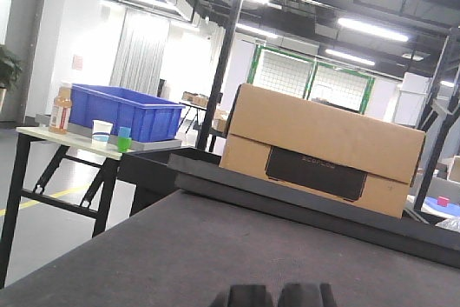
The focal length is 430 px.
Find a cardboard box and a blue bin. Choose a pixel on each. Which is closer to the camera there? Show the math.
Cardboard box: at (336, 154), depth ≈ 102.1 cm
Blue bin: at (151, 116), depth ≈ 165.6 cm
Depths: 102.1 < 165.6
Closer to the camera: cardboard box
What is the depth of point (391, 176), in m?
1.019
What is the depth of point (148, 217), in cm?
79.3
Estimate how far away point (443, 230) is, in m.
1.001
